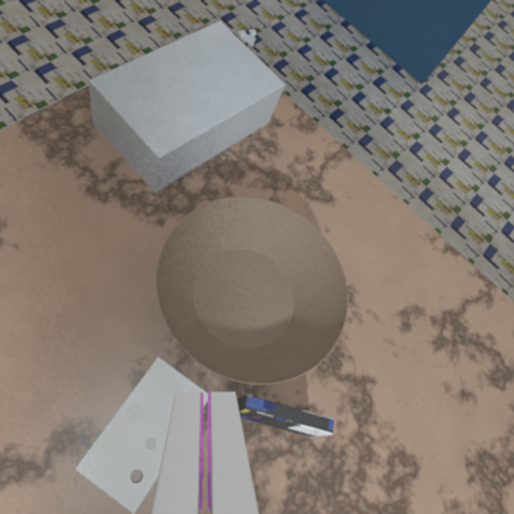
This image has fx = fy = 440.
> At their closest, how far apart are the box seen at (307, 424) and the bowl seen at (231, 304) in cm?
~1.0cm
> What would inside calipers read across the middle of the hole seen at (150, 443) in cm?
~0.9cm
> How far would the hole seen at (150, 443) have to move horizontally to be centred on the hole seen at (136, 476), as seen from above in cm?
~2.6cm
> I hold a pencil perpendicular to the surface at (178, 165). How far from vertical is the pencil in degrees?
~90 degrees
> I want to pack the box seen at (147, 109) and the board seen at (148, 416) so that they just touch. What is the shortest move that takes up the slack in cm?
~18.0cm
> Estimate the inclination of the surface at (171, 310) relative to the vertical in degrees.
~41 degrees
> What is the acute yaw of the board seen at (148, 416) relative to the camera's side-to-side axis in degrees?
~58 degrees
